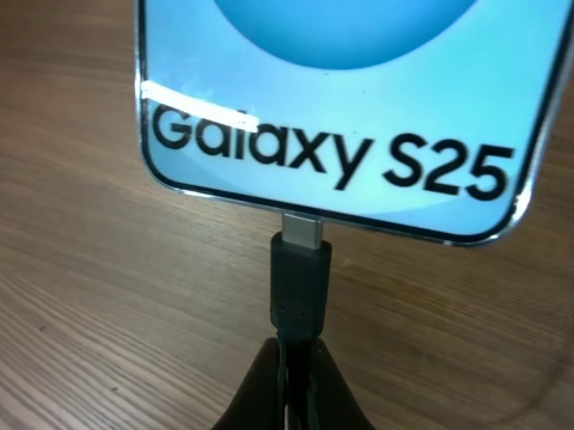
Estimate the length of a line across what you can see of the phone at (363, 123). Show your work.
Real span ≈ 6.8 cm
Opposite edges: (139, 123), (551, 123)
Apparent span = 551 − 139 = 412 px
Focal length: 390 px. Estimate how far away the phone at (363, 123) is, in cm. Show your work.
Depth = focal length × real span ÷ apparent span = 390 × 6.8 ÷ 412 = 6.4 cm
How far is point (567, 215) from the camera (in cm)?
30.1
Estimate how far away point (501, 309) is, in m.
0.294
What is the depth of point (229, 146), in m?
0.069
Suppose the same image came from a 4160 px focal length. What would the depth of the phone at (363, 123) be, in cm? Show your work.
Depth = focal length × real span ÷ apparent span = 4160 × 6.8 ÷ 412 = 68.7 cm
